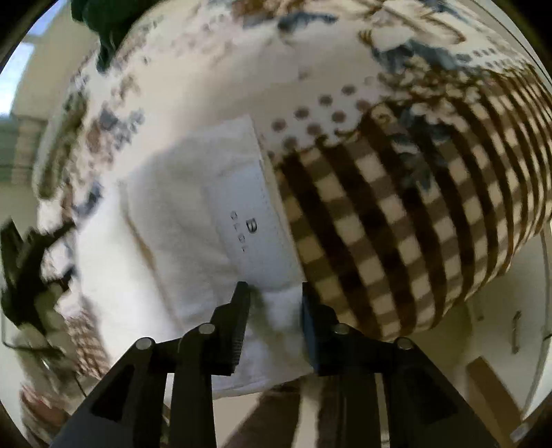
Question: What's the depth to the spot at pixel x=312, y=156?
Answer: approximately 16.9cm

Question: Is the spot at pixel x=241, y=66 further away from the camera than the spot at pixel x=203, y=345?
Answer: yes

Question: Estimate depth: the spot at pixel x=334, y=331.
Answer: approximately 7.7cm

